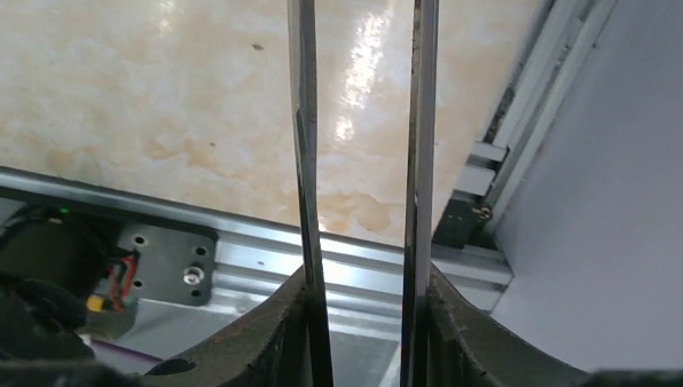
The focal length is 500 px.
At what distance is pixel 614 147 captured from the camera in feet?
0.938

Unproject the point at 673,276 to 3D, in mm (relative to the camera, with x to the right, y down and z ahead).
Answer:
(157, 39, 220)

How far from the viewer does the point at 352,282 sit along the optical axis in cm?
37.5

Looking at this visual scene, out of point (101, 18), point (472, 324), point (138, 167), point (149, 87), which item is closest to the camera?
point (472, 324)

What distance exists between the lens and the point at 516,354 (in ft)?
0.253

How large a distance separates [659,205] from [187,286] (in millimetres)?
311

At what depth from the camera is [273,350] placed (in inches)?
3.20

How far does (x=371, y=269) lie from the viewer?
368 mm

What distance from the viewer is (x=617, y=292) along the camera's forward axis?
25.6 cm

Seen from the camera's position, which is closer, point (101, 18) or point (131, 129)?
point (101, 18)

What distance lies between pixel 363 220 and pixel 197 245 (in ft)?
0.380

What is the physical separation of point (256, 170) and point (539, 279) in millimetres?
208

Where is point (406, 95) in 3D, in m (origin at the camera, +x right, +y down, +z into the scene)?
(0.039, -0.058, 0.295)

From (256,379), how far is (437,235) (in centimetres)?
31.5

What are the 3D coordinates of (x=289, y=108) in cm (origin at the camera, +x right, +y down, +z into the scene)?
(-3.1, -5.1, 30.1)

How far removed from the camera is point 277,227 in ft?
1.149

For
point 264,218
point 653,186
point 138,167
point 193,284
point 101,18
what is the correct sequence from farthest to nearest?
point 193,284 > point 264,218 > point 138,167 > point 101,18 > point 653,186

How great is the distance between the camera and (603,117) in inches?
12.00

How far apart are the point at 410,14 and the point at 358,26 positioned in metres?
0.030

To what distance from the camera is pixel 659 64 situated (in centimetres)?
26.2

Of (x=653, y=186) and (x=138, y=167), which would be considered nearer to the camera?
(x=653, y=186)

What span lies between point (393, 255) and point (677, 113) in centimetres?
20.1

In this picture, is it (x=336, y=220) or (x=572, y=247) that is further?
(x=336, y=220)
